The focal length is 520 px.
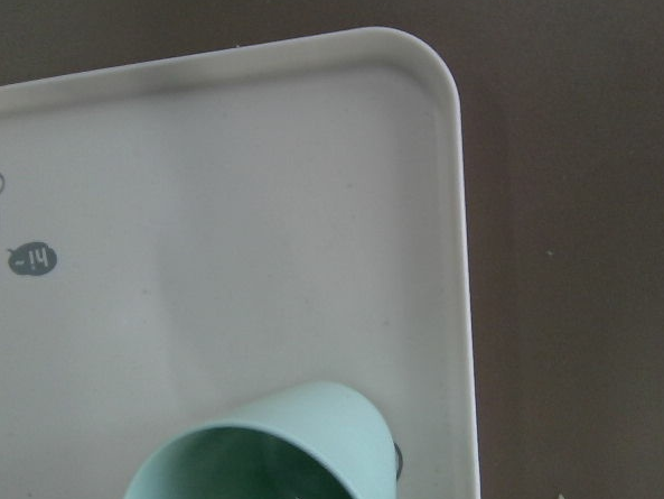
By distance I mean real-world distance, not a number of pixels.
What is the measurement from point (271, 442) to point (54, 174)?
161 millimetres

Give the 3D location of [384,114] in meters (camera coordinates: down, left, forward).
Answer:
(-0.054, -0.021, 0.208)

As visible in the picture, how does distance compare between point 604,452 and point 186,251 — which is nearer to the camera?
point 604,452

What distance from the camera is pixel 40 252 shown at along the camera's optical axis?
0.250 metres

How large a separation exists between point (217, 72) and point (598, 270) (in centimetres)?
17.3

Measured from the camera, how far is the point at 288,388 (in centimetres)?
21.7

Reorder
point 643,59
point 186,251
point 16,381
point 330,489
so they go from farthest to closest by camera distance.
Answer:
1. point 16,381
2. point 186,251
3. point 330,489
4. point 643,59

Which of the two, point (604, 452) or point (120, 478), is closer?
point (604, 452)

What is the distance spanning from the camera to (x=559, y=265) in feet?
0.632

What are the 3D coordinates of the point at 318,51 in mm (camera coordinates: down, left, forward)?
(-81, 5, 212)

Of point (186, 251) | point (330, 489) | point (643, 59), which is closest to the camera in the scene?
point (643, 59)

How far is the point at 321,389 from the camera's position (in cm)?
20.4

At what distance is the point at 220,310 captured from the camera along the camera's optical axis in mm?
227

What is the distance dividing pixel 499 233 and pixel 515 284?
20 mm

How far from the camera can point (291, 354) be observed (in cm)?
21.9

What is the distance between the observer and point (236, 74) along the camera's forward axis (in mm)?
223

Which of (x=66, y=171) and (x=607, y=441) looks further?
(x=66, y=171)

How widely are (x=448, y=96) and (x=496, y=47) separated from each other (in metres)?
0.026

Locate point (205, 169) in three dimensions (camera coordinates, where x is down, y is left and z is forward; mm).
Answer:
(-35, 55, 228)

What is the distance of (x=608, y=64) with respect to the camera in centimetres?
18.8

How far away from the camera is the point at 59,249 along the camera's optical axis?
248 millimetres

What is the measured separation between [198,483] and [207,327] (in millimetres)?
67

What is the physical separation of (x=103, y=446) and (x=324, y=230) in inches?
5.77
